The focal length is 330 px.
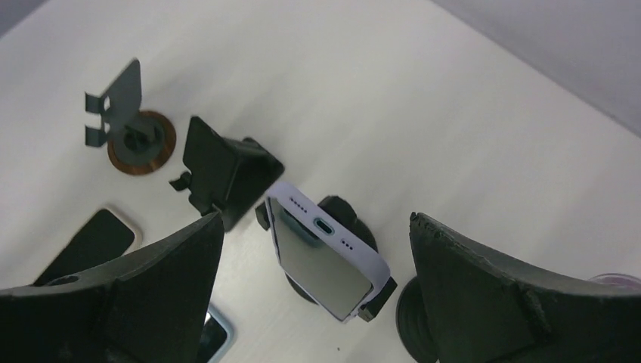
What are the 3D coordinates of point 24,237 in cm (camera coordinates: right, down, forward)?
(-38.0, 7.0, 41.9)

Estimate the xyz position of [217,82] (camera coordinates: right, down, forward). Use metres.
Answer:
(-0.143, -0.141, 0.460)

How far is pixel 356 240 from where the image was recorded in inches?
5.87

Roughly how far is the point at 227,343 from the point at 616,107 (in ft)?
1.815

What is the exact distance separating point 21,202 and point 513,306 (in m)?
0.568

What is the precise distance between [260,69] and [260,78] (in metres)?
0.015

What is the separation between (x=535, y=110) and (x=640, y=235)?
0.186 m

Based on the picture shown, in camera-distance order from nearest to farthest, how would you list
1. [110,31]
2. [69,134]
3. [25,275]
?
1. [25,275]
2. [69,134]
3. [110,31]

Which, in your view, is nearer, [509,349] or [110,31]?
[509,349]

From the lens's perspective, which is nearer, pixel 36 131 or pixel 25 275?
pixel 25 275

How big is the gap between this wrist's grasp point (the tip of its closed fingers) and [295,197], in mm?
15

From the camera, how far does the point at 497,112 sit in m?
0.426

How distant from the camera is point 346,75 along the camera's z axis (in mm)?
452

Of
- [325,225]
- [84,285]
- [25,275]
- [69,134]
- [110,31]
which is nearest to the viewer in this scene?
[84,285]

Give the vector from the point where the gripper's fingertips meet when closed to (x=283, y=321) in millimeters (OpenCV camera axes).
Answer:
(-39, 143, 225)

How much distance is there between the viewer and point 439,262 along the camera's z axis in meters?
0.112

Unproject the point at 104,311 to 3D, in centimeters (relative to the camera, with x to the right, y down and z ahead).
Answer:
(-4.4, 2.7, 6.7)

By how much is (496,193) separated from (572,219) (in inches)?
3.57

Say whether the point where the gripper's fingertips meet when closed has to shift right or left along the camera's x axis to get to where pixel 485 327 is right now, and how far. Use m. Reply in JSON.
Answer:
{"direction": "right", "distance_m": 0.043}

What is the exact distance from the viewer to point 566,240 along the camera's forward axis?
0.380 meters

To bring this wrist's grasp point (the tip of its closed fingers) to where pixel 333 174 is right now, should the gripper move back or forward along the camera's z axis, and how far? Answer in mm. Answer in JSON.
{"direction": "forward", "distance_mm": 267}

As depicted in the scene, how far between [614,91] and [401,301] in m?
0.363

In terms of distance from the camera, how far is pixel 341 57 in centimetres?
45.9

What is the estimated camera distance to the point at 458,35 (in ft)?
1.503

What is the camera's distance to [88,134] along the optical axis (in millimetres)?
360

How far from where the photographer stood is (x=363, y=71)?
1.481 ft

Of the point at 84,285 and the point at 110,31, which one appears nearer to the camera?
the point at 84,285
